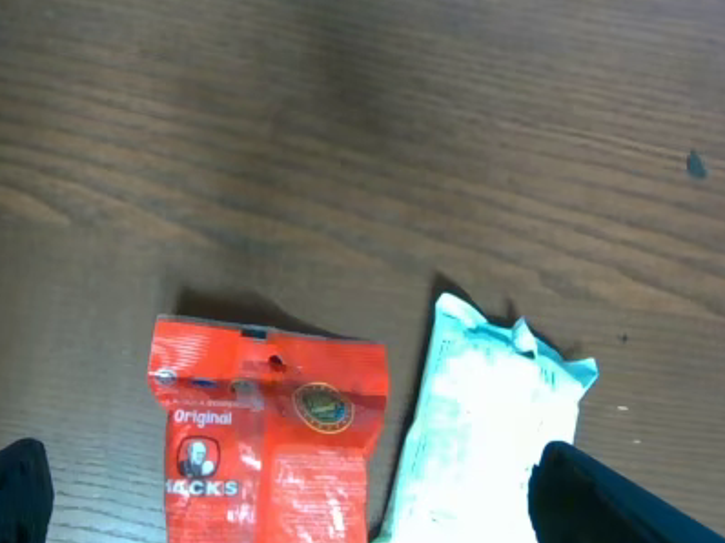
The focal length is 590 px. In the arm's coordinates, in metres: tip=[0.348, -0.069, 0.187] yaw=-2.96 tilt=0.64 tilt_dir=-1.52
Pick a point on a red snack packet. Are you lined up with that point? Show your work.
Red snack packet: at (272, 394)
Where the gripper would land if it went straight down: (247, 410)
Error right in the picture ≈ 0.011 m
Error up in the picture ≈ 0.007 m
Picture right, in the arm's axes = (cos(yaw), sin(yaw)) = (cos(-2.96), sin(-2.96)) = (-0.984, -0.181)
Picture up, in the arm's axes = (-sin(yaw), cos(yaw)) = (0.181, -0.984)
Move = error right × picture right + error up × picture up = 0.011 × (-0.984, -0.181) + 0.007 × (0.181, -0.984) = (-0.010, -0.009) m
Target = tip + move = (0.348, -0.069) + (-0.010, -0.009) = (0.338, -0.078) m
Distance to move = √((-0.010)² + (-0.009)²) = 0.013 m
Lined up (within 0.02 m)? 0.013 < 0.02, so yes
